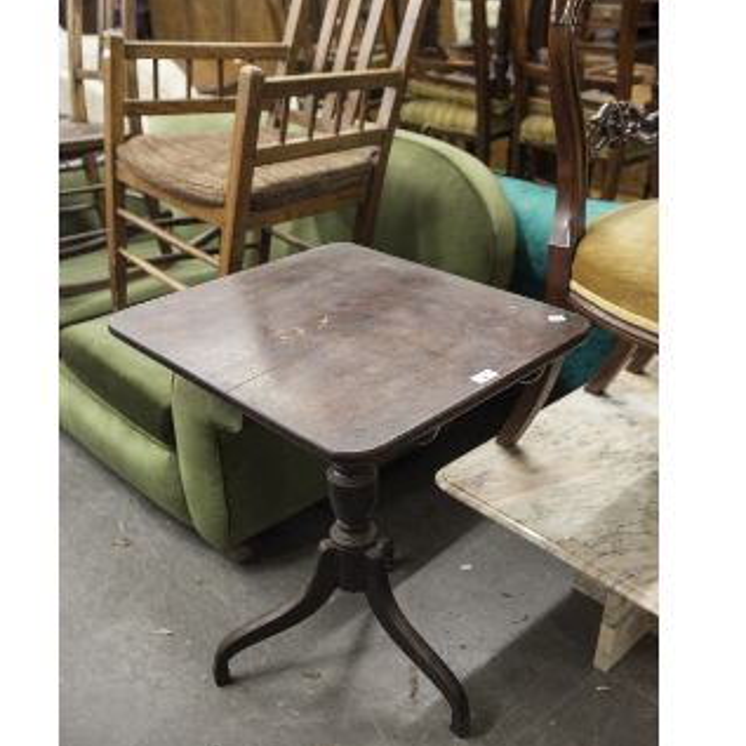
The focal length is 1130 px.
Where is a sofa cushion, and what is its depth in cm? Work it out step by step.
Position in the image: (121, 375)
Endpoints: (67, 328), (172, 429)
Size in pixels = √((172 − 67)² + (429 − 328)²) = 146 px
Actual size ≈ 30.2 cm
Depth = focal length × actual size / size in pixels = 1130 × 30.2 / 146 = 233.7 cm
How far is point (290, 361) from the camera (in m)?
1.624
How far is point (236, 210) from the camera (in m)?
2.192
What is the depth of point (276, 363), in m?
1.619
